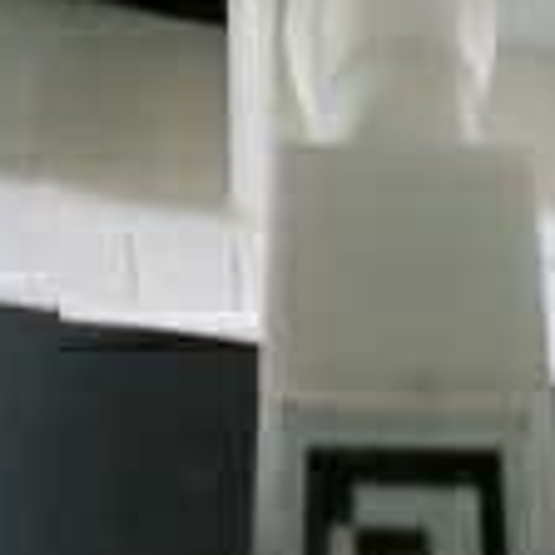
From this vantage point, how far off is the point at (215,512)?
Roughly 0.250 m.
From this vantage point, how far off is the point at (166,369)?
Roughly 0.220 m.
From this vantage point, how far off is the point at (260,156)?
Roughly 0.140 m.
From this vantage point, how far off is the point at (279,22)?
Roughly 0.130 m.
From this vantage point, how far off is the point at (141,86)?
Roughly 0.157 m.
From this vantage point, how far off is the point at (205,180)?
Roughly 0.149 m.
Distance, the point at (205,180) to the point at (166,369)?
Roughly 0.077 m.
